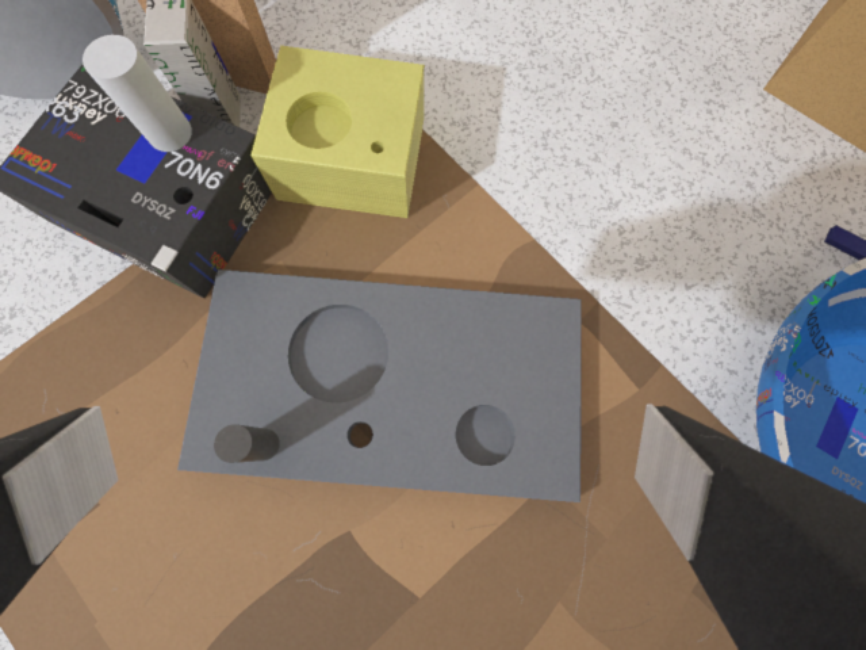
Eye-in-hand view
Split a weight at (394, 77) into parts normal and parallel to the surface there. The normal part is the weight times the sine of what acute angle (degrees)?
90
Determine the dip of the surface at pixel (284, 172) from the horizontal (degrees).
90
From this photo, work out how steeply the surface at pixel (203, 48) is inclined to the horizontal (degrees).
90
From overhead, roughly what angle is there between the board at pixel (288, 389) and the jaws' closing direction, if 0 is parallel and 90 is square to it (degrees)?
5
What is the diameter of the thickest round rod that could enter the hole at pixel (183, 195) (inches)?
0.3
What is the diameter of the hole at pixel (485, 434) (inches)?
1.0
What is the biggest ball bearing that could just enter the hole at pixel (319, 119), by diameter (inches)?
1.1
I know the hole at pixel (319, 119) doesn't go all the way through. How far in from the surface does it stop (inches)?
0.4
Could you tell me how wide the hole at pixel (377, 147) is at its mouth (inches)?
0.2
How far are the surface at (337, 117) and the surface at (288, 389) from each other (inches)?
4.8
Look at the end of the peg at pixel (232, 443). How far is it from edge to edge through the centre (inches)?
0.5
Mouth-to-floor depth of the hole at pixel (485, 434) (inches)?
0.3
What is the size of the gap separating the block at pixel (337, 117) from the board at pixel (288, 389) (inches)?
1.5
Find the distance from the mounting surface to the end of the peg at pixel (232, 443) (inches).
1.4
